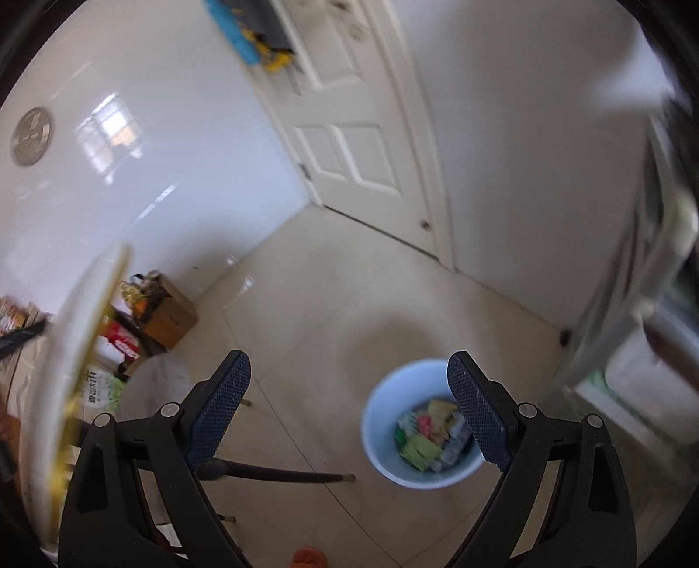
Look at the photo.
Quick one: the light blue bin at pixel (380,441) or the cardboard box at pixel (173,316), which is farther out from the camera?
The cardboard box.
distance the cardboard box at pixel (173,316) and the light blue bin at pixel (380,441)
1.131 m.
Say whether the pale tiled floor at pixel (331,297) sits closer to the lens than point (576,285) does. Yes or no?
No.
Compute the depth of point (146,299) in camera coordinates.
1.018 m.
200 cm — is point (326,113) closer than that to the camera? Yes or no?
Yes.
